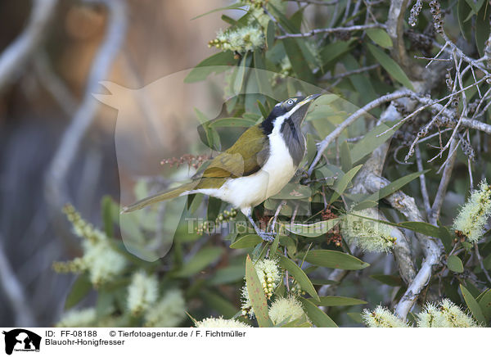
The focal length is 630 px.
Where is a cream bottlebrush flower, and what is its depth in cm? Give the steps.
Position in the image: (92, 252)
Edges: (65, 207), (109, 281)
Apparent size = √((109 − 65)² + (281 − 207)²) = 86 px
Actual size ≈ 12.4 cm
Depth = focal length × actual size ÷ apparent size = 630 × 12.4 ÷ 86 = 90.8 cm
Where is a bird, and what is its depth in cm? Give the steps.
Position in the image: (251, 163)
Edges: (122, 212), (318, 96)
Apparent size = √((318 − 122)² + (212 − 96)²) = 228 px
Actual size ≈ 25.4 cm
Depth = focal length × actual size ÷ apparent size = 630 × 25.4 ÷ 228 = 70.2 cm
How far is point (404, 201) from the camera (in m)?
0.70
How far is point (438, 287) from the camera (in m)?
0.69
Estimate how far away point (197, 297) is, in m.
0.90
